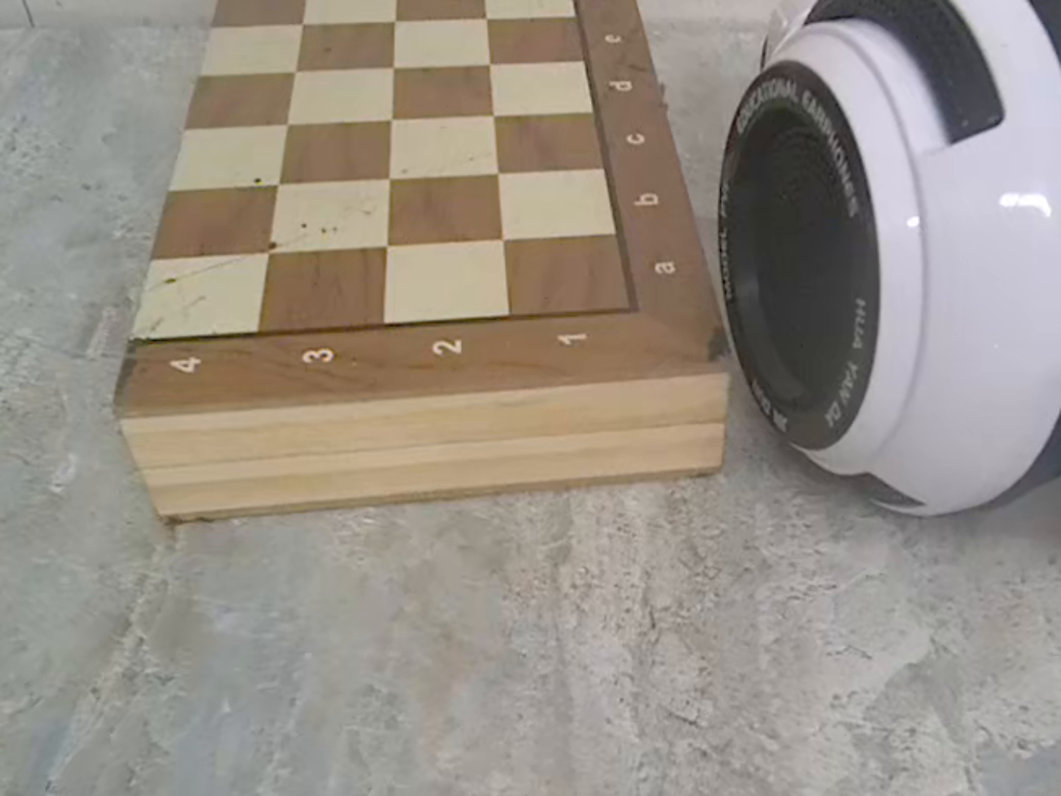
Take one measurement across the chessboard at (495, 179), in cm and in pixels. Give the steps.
True span ≈ 11.9 cm
Opposite edges: (161, 209), (676, 163)
Apparent span = √((676 − 161)² + (209 − 163)²) = 517 px
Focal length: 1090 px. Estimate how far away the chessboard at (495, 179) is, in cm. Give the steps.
Depth = focal length × true span / apparent span = 1090 × 11.9 / 517 = 25.1 cm
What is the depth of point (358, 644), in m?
0.212
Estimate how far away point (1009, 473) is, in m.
0.204
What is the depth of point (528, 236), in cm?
24.6
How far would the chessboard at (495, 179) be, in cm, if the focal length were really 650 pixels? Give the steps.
Depth = focal length × true span / apparent span = 650 × 11.9 / 517 = 15.0 cm
